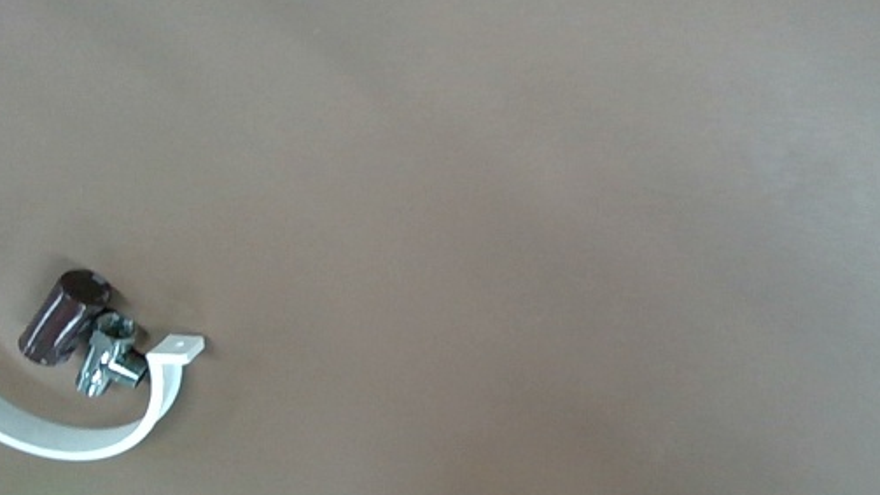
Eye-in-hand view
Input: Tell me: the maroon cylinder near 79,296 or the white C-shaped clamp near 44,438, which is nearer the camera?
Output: maroon cylinder
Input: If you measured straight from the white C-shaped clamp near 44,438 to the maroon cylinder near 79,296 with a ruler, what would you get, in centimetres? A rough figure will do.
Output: 13
